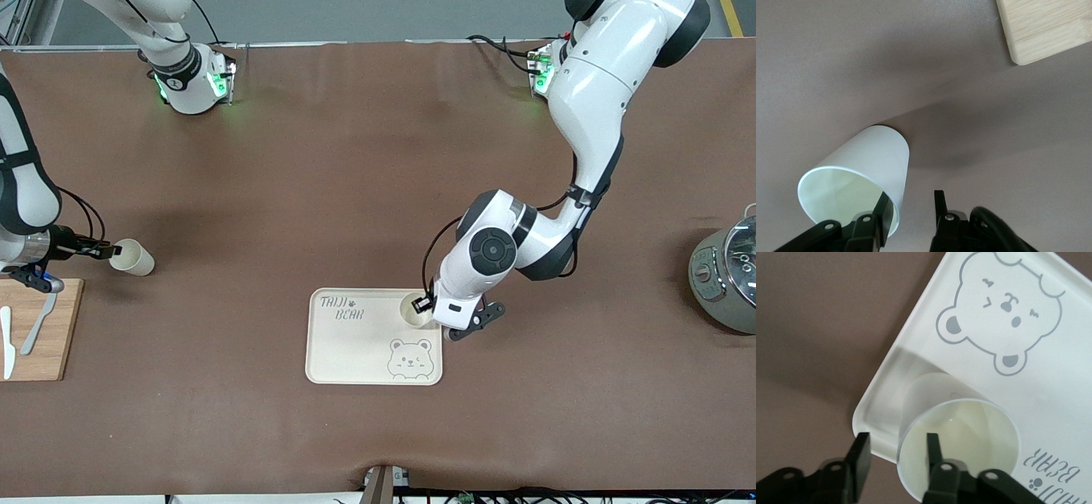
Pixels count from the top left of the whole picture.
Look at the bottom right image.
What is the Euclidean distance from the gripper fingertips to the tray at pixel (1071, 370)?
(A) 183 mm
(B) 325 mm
(A)
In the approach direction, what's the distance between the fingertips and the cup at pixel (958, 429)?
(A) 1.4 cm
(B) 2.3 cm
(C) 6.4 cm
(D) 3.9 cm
(C)
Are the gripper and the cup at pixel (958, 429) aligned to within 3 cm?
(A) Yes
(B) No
(B)
